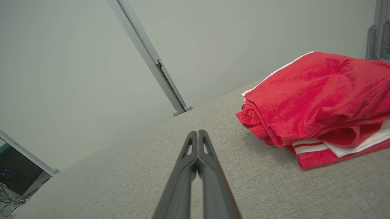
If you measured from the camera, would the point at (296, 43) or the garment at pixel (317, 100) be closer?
The garment at pixel (317, 100).
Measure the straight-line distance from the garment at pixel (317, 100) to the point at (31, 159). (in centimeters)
Roughly 145.2 cm in a straight line.
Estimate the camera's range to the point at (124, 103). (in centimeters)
Close to 78.1 cm.
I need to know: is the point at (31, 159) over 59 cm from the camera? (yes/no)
yes
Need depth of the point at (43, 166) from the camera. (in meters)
0.978 m.
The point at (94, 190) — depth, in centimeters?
31.5 cm.
